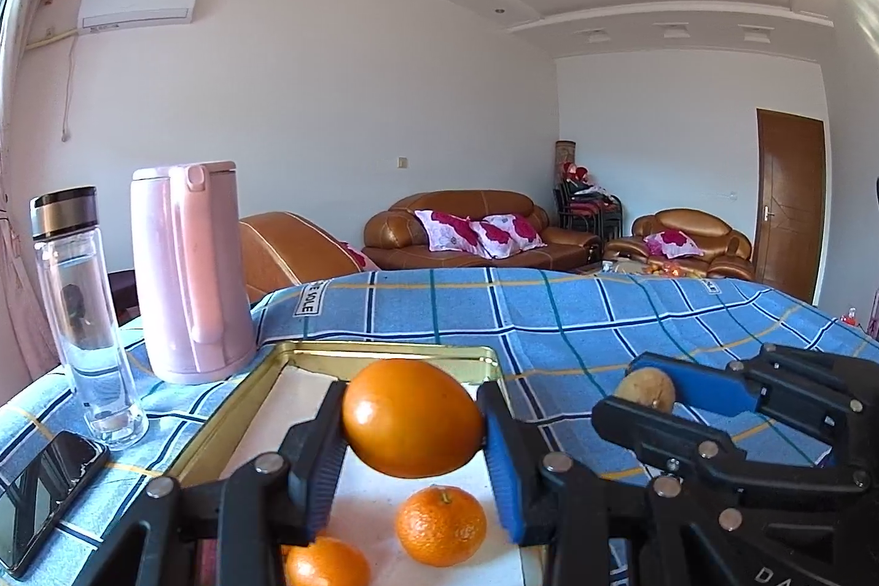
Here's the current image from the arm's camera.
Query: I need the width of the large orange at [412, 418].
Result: 39 mm
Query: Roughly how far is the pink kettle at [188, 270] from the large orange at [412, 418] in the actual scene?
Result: 269 mm
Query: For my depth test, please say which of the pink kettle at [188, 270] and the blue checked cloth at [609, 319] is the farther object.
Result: the blue checked cloth
